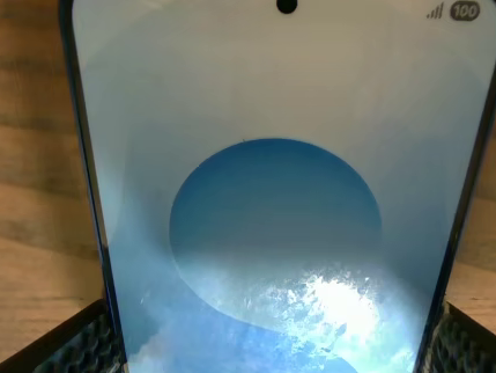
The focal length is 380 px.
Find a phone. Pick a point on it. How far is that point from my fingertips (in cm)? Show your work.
Where the fingertips would meet: pixel (272, 323), depth: about 9.5 cm
Phone: pixel (284, 99), depth: about 6.8 cm
Forward = object depth - fingertip depth = 6.8 - 9.5 = -2.7 cm
Right of the fingertips: about 0.3 cm
Down from the fingertips: about -5.0 cm
Straight-line distance = sqrt(forward^2 + right^2 + down^2) = sqrt((-2.7)^2 + 0.3^2 + (-5.0)^2) = 5.7 cm
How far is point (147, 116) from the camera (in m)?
0.070
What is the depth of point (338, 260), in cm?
8.0
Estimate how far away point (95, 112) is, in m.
0.070
